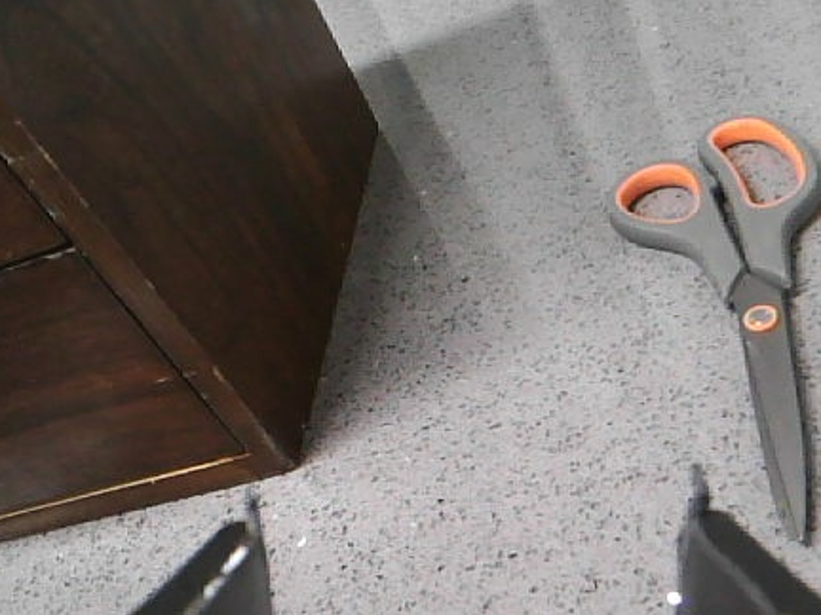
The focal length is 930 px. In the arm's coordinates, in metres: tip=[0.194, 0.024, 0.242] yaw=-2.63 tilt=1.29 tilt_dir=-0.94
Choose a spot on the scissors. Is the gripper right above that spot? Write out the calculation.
Scissors: pixel (738, 243)
Going straight down, the gripper lands: below the picture
Gap right in the picture ≈ 0.059 m
Gap up in the picture ≈ 0.209 m
Picture right, in the arm's axes = (cos(yaw), sin(yaw)) = (cos(-2.63), sin(-2.63)) = (-0.872, -0.490)
Picture up, in the arm's axes = (-sin(yaw), cos(yaw)) = (0.490, -0.872)
Move = gap right · picture right + gap up · picture up = 0.059 · (-0.872, -0.490) + 0.209 · (0.490, -0.872) = (0.051, -0.211) m
New position = tip + move = (0.194, 0.024) + (0.051, -0.211) = (0.245, -0.187) m
Length of the move = √(0.051² + (-0.211)²) = 0.217 m
Lined up (within 0.02 m)? 0.217 ≥ 0.02, so no
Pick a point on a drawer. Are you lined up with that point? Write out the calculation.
Drawer: pixel (12, 391)
Going straight down, the gripper lands: below the picture
Gap right in the picture ≈ -0.189 m
Gap up in the picture ≈ 0.174 m
Picture right, in the arm's axes = (cos(yaw), sin(yaw)) = (cos(-2.63), sin(-2.63)) = (-0.872, -0.490)
Picture up, in the arm's axes = (-sin(yaw), cos(yaw)) = (0.490, -0.872)
Move = gap right · picture right + gap up · picture up = -0.189 · (-0.872, -0.490) + 0.174 · (0.490, -0.872) = (0.250, -0.059) m
New position = tip + move = (0.194, 0.024) + (0.250, -0.059) = (0.444, -0.035) m
Length of the move = √(0.250² + (-0.059)²) = 0.257 m
Lined up (within 0.02 m)? 0.257 ≥ 0.02, so no
